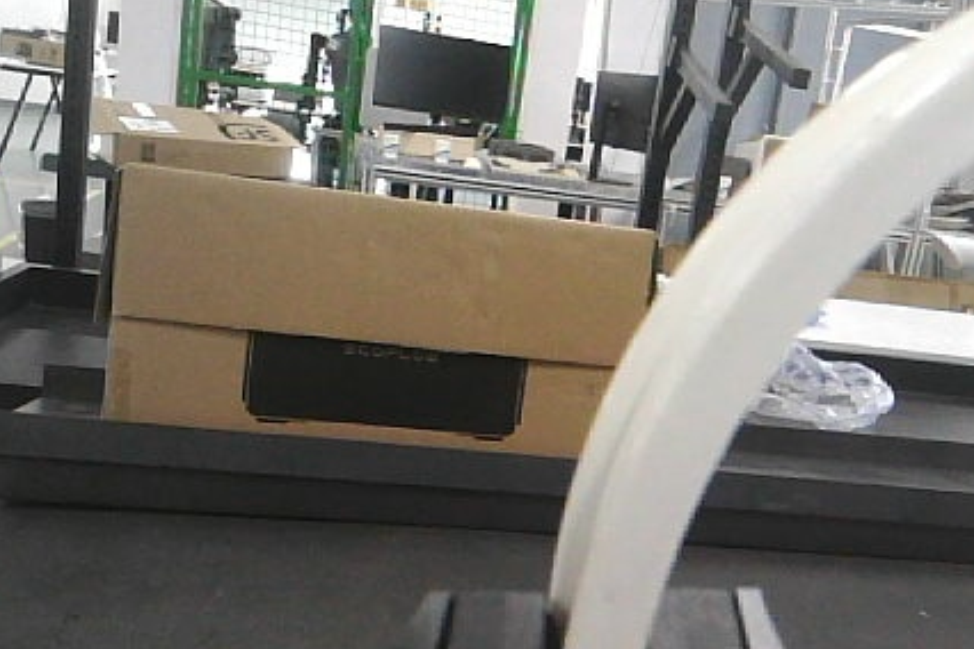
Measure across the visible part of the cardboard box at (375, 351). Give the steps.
Actual size ≈ 20.4 cm
Endpoints: (368, 437), (388, 200)
Apparent size = √((388 − 368)² + (437 − 200)²) = 238 px
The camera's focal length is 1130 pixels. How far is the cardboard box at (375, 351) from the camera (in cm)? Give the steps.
Distance from the camera = focal length × actual size ÷ apparent size = 1130 × 20.4 ÷ 238 = 96.9 cm
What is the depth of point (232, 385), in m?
0.937
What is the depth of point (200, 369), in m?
0.929
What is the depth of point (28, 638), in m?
0.738
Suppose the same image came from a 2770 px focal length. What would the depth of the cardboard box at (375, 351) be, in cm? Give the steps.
Distance from the camera = focal length × actual size ÷ apparent size = 2770 × 20.4 ÷ 238 = 237.4 cm
